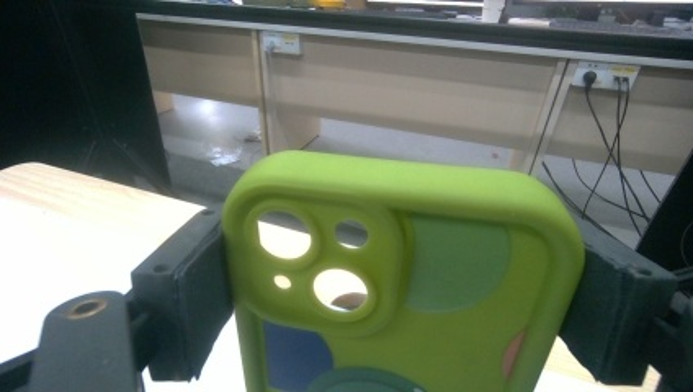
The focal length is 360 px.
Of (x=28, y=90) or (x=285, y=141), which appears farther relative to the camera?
(x=285, y=141)

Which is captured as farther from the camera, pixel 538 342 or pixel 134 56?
pixel 134 56

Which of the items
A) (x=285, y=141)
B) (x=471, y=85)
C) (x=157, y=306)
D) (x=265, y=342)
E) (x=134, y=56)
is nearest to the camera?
(x=157, y=306)

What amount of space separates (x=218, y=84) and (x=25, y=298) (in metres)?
1.595

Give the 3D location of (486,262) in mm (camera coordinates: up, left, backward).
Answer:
(-14, -29, -74)

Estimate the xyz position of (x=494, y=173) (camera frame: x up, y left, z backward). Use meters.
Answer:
(0.005, -0.033, -0.078)

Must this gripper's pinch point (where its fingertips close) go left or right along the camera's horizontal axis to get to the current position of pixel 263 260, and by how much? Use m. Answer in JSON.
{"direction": "left", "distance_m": 0.028}

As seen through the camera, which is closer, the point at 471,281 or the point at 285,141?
the point at 471,281

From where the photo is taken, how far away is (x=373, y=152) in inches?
81.35

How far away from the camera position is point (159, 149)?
1354 mm

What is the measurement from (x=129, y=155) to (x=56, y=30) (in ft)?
1.499

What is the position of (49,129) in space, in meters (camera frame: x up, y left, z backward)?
(0.244, 1.092, -1.297)

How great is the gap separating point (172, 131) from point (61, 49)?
3.581ft

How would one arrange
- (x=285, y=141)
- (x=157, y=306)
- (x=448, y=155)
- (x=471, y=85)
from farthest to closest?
(x=448, y=155)
(x=285, y=141)
(x=471, y=85)
(x=157, y=306)

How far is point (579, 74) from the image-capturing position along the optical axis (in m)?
1.160

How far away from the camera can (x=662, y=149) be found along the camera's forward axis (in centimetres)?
119.2

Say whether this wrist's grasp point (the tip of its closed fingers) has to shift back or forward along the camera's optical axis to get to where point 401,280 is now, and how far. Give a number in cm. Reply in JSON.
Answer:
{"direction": "back", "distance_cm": 3.5}

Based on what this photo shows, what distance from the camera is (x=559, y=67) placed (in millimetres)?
1179

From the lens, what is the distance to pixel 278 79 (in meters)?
1.587

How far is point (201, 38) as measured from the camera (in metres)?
1.601

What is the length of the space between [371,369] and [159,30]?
77.85 inches

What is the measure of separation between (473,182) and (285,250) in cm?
30.8

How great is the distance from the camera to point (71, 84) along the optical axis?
1224 mm

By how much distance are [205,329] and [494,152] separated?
2.237 meters

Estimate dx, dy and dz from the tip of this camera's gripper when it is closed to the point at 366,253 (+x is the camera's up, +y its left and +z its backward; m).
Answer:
(-0.006, 0.004, 0.036)

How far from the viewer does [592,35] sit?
85.0 centimetres

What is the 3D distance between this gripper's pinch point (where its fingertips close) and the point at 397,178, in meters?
0.040
